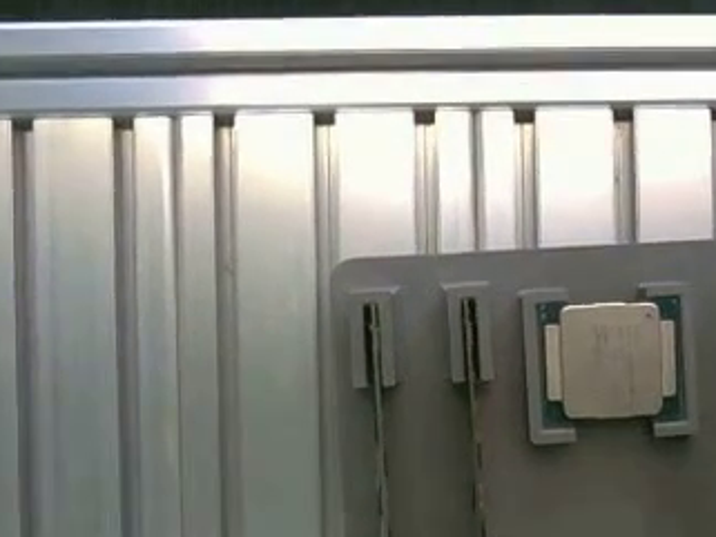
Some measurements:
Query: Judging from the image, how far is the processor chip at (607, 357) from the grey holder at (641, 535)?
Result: I'd say 2.9in.
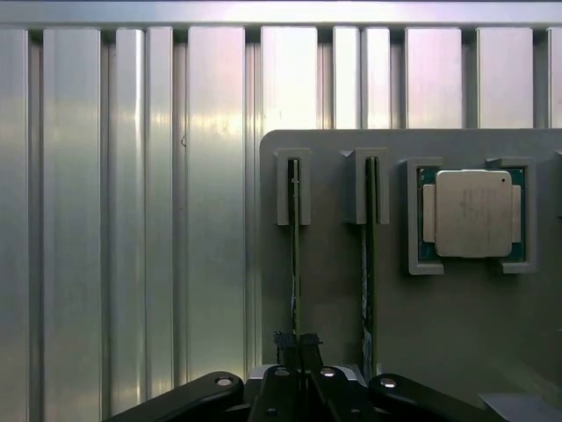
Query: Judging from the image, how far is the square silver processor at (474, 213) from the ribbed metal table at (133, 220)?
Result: I'd say 7.0in.
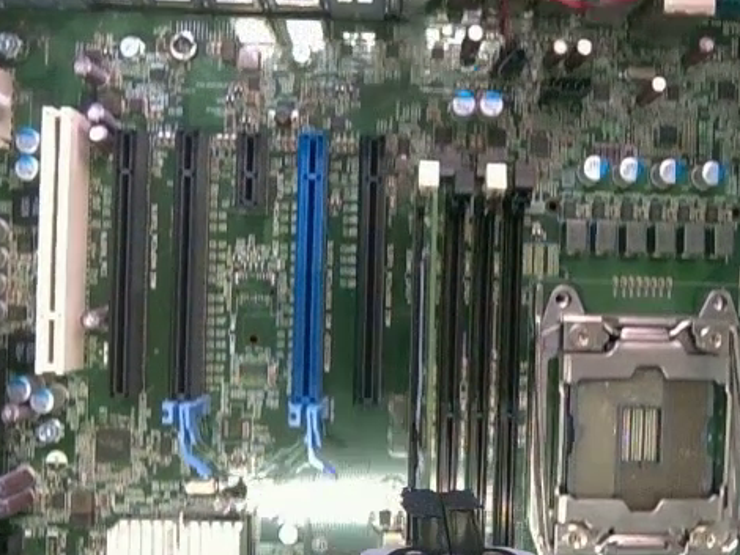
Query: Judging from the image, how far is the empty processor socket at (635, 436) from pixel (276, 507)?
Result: I'd say 5.1in.
